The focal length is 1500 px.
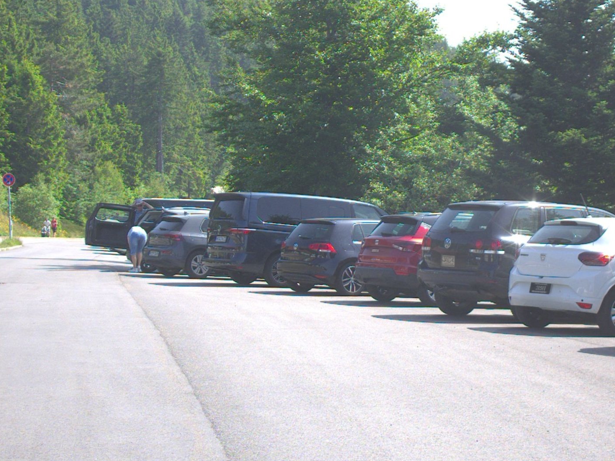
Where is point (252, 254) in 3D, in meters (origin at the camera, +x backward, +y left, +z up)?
(-29.58, 1.08, -0.46)

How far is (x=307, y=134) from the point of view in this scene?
39.8 meters

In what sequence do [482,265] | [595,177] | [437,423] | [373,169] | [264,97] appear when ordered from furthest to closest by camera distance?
[264,97]
[373,169]
[595,177]
[482,265]
[437,423]

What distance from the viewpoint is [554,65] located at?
110ft

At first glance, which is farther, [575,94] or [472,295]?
[575,94]

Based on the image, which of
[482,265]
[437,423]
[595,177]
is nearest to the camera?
[437,423]

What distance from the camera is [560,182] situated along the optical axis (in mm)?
33716

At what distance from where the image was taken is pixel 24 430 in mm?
9771

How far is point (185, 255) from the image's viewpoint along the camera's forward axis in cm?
3276

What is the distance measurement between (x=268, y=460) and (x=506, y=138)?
25.2 metres

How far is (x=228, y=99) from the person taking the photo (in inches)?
2015

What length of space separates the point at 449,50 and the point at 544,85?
33.8 ft

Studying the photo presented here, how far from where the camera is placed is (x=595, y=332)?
19.4 meters

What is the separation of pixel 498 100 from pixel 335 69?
6.65 metres

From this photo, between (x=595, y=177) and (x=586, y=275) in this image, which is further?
(x=595, y=177)

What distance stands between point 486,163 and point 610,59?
5.29m

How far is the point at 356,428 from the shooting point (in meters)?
10.2

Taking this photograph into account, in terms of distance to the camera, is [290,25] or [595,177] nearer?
[595,177]

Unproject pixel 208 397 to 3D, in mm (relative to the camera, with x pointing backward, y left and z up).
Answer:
(-11460, 753, -1270)

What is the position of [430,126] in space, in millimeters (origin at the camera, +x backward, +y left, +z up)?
(-41519, -3398, 2852)

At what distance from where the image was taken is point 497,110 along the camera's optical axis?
36388mm

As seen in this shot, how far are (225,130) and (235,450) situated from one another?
1650 inches

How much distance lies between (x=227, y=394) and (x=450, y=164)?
1142 inches
